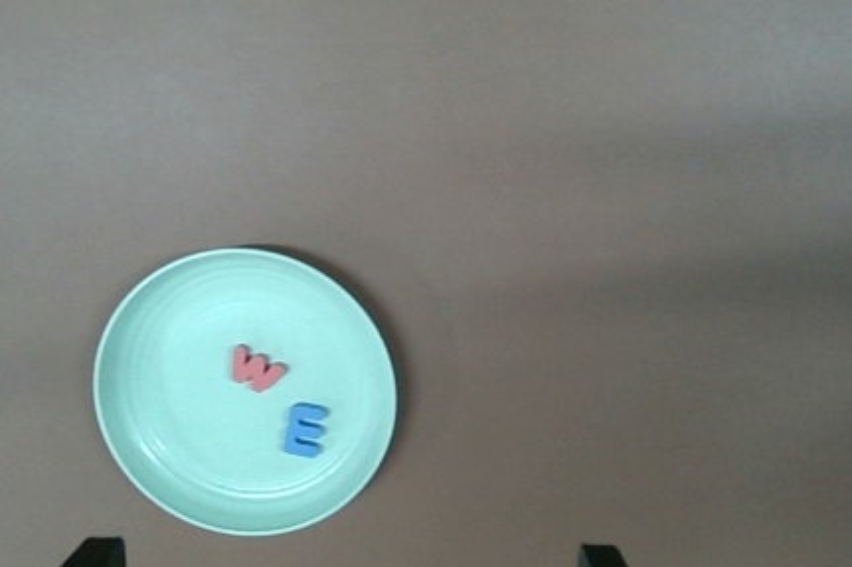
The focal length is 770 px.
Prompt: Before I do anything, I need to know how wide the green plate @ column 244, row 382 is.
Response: approx. 200 mm

